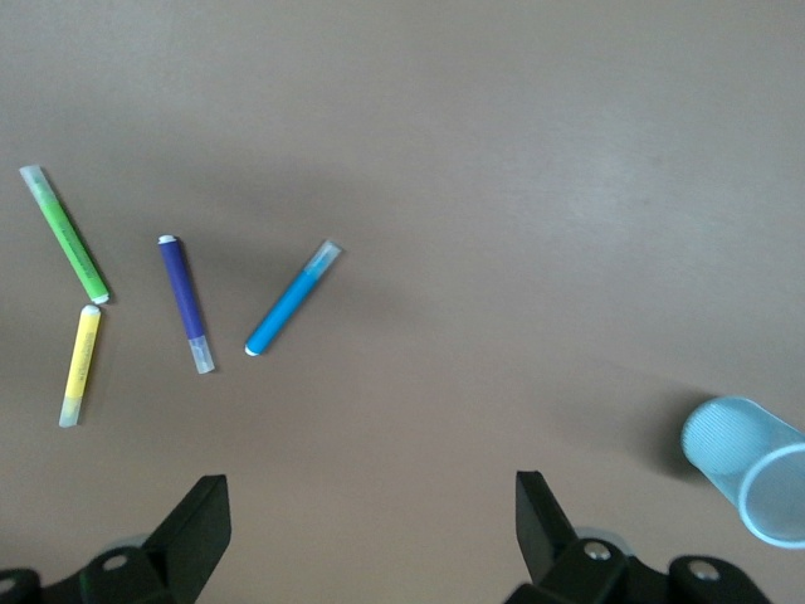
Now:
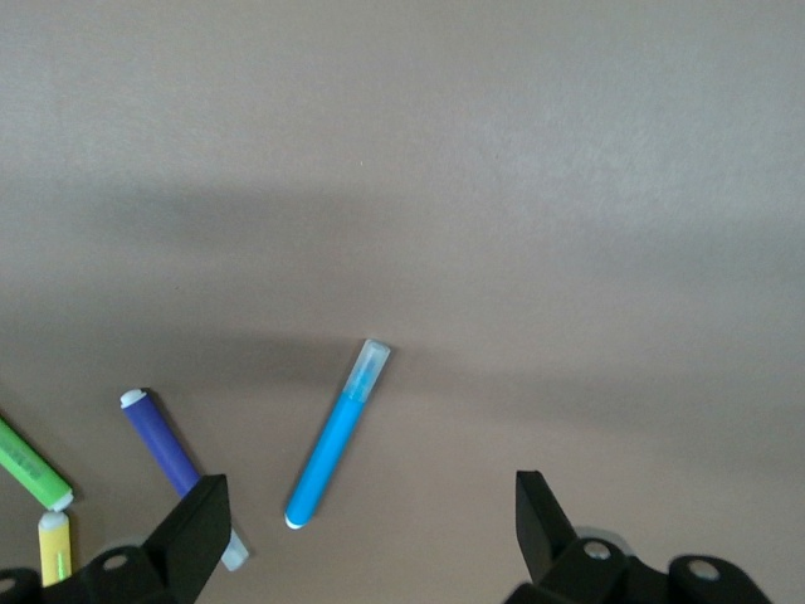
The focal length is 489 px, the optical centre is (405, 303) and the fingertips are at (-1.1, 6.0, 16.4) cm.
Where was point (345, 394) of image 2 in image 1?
[305, 271]
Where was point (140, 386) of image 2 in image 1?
[173, 234]
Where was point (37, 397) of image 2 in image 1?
[102, 223]
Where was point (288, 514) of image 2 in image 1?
[248, 344]
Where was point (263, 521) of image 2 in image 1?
[230, 348]
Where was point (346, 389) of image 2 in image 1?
[306, 268]
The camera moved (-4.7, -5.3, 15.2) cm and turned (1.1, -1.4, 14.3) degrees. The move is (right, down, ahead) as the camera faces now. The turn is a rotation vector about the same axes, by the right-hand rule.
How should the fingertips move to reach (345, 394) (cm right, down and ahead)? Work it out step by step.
Match in image 1: (305, 271)
Lens distortion: small
With the camera's turn undone = (305, 271) rotated by (-1.1, 1.4, -14.3) degrees = (314, 305)
Disparity in y = 305 − 394 = -89 px
Pixels from centre = 305 − 303 = 2 px
Depth = (focal length × move down − pixels from centre × move ahead) ÷ disparity = (489 × (-5.3) − 2 × 15.2) ÷ (-89) = (-2591.7 − 30.4) ÷ (-89) = -2622.1 ÷ (-89) = 29.5 cm
Right of the camera = (x − centre x) × depth ÷ focal length = (345 − 405) × 29.5 ÷ 489 = -3.6 cm
Down from the camera = (y − centre y) × depth ÷ focal length = (394 − 303) × 29.5 ÷ 489 = 5.5 cm
Offset = (right, down, depth) − fingertips = (-3.6, 5.5, 29.5) − (-1.1, 6.0, 16.4) = (-2.5, -0.5, 13.1) cm
Is that point where the fingertips would close? no
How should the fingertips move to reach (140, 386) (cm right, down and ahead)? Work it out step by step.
Match in image 1: (173, 234)
Lens distortion: small
With the camera's turn undone = (173, 234) rotated by (-1.1, 1.4, -14.3) degrees = (179, 301)
Disparity in y = 301 − 386 = -85 px
Pixels from centre = 301 − 303 = -2 px
Depth = (focal length × move down − pixels from centre × move ahead) ÷ disparity = (489 × (-5.3) − (-2) × 15.2) ÷ (-85) = (-2591.7 − (-30.4)) ÷ (-85) = -2561.3 ÷ (-85) = 30.1 cm
Right of the camera ≈ -16.5 cm
Down from the camera ≈ 5.2 cm
Offset = (right, down, depth) − fingertips = (-16.5, 5.2, 30.1) − (-1.1, 6.0, 16.4) = (-15.4, -0.8, 13.7) cm
Is that point where the fingertips would close? no
